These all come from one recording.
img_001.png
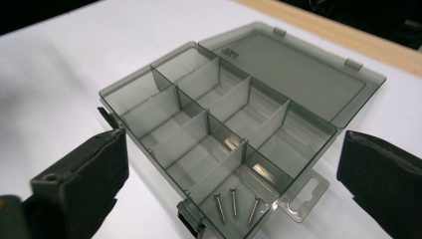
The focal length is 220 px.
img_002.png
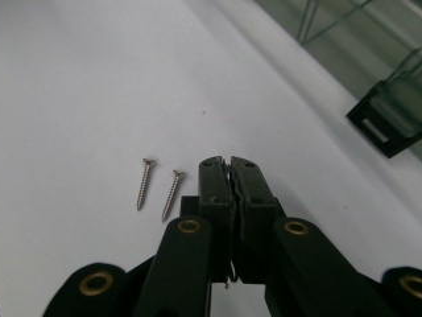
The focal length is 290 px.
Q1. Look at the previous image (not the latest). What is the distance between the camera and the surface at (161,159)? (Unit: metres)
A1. Approx. 0.195 m.

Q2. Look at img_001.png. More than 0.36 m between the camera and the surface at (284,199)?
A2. No.

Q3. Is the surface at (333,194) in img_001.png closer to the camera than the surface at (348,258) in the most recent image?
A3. No.

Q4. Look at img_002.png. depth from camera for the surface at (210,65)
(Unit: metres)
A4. Approx. 0.156 m.

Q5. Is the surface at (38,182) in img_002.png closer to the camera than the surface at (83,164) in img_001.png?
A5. No.

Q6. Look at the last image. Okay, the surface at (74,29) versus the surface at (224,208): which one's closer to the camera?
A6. The surface at (224,208).

